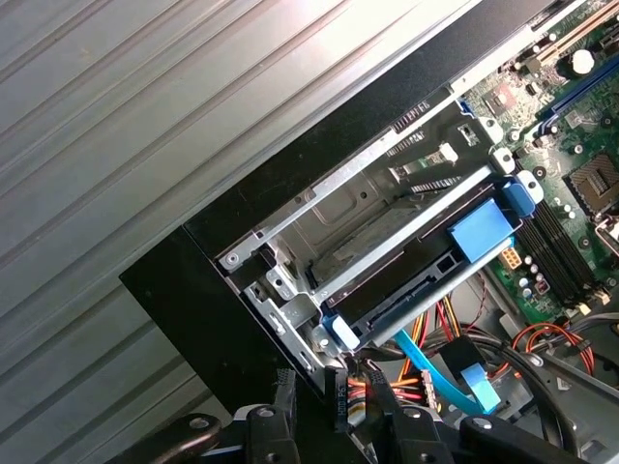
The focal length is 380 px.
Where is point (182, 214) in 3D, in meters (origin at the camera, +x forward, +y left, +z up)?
(0.334, 0.111, 0.020)

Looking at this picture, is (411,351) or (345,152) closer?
(345,152)

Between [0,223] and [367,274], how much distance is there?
0.33 meters

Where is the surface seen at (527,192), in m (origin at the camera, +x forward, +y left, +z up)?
(0.181, -0.104, 0.021)

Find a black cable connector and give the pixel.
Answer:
(338,398)

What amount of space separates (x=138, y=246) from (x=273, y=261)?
8.49 inches

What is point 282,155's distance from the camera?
159mm

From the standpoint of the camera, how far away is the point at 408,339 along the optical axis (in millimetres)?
231

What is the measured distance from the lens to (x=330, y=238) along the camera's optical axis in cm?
33.8

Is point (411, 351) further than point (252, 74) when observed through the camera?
No

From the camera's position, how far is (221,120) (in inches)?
13.05

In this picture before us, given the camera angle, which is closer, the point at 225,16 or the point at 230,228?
the point at 230,228

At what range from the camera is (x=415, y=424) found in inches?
4.06

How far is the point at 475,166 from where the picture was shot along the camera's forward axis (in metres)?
0.20

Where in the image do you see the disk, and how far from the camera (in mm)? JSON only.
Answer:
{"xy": [464, 243], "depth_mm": 184}

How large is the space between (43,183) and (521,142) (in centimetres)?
41.5

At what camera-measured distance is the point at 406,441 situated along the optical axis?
94 mm

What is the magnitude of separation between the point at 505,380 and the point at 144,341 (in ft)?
1.00

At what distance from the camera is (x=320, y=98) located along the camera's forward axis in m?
0.34
